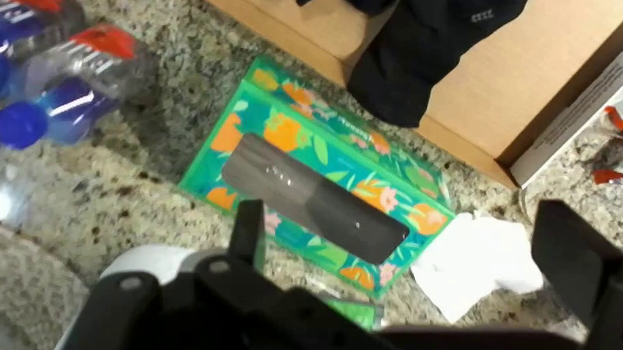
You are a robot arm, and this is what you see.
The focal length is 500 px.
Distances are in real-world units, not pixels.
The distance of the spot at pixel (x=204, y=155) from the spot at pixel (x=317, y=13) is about 167 millimetres.
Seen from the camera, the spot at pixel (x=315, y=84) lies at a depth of 481 millimetres.
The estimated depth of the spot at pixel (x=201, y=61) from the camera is 493 millimetres.
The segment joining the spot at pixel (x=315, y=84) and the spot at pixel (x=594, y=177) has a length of 310 millimetres.
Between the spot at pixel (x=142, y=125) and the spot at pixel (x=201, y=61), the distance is 96 millimetres.
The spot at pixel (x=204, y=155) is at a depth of 436 millimetres.
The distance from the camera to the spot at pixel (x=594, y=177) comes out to 525 millimetres.
